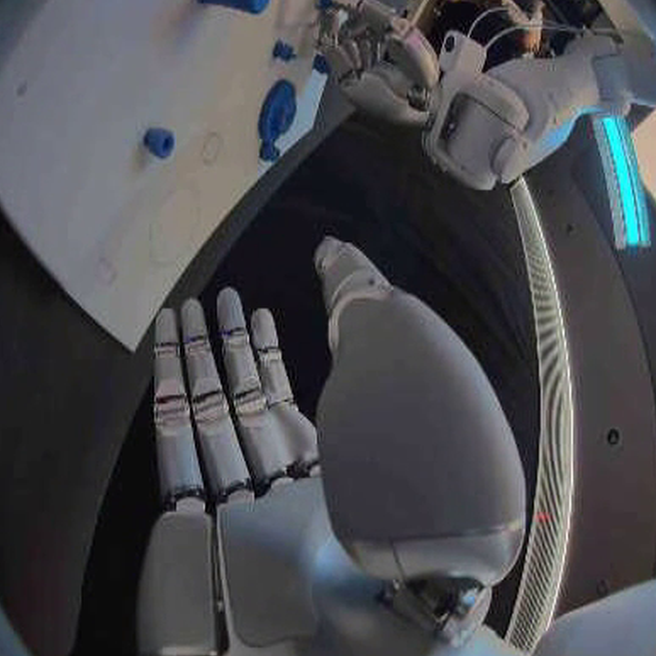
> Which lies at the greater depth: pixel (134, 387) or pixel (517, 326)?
Pixel (517, 326)
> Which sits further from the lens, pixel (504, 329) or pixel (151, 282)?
Pixel (504, 329)
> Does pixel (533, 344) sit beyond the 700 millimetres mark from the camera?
Yes
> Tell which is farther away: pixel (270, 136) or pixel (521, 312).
Pixel (521, 312)
